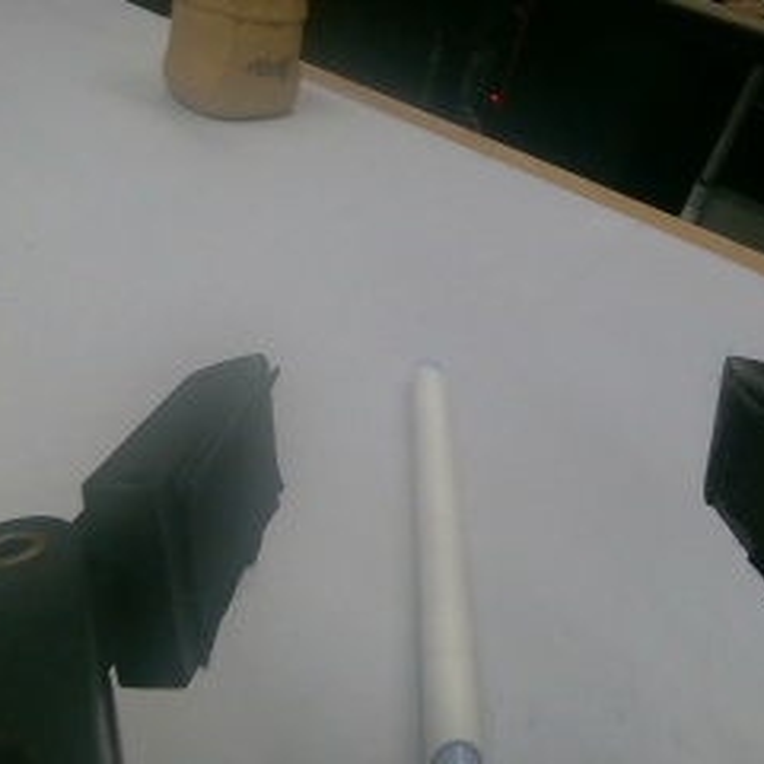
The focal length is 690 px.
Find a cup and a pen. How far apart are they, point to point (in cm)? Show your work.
Cup: at (233, 55), depth ≈ 41.2 cm
Pen: at (440, 558), depth ≈ 18.3 cm
Gap in the image plane ≈ 27.1 cm
Depth gap = 41.2 − 18.3 = 22.9 cm
Total distance = √(gap in the image plane² + depth gap²) = √(27.1² + 22.9²) = 35.5 cm
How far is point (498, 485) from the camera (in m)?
0.225
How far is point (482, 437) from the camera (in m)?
0.242
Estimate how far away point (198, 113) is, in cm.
43.1
